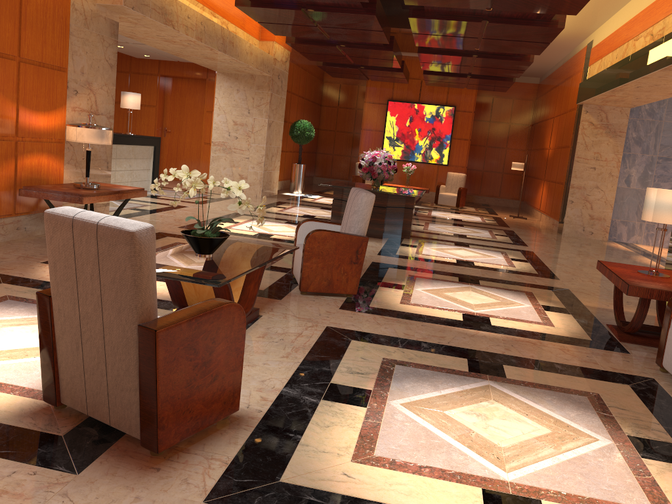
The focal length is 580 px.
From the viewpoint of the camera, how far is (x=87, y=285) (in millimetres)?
2356

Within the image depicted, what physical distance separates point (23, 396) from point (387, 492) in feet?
5.84

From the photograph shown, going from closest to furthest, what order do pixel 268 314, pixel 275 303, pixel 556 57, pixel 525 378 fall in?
pixel 525 378
pixel 268 314
pixel 275 303
pixel 556 57

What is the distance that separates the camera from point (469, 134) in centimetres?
1689

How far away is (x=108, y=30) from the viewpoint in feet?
24.2

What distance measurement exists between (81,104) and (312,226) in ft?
11.4

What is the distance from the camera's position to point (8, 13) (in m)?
5.65

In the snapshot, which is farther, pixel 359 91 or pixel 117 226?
pixel 359 91

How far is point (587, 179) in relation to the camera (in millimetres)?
12030

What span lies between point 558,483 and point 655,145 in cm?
1122

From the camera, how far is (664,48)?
7.32 meters

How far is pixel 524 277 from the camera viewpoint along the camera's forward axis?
279 inches

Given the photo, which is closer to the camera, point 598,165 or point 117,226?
point 117,226

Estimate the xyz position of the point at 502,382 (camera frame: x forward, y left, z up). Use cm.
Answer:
(361, -103, -95)

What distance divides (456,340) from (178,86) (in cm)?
1275

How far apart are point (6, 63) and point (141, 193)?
1910 millimetres

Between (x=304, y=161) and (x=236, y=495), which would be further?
(x=304, y=161)

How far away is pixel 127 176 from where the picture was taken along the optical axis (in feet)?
37.0

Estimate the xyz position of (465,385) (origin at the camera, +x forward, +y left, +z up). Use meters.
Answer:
(3.49, -0.78, -0.94)

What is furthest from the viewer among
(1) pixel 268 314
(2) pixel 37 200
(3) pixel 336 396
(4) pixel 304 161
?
(4) pixel 304 161

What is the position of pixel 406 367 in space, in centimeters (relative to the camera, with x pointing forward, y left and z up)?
(368, -45, -88)

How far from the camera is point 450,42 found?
9.84 m

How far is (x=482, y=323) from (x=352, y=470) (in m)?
2.70
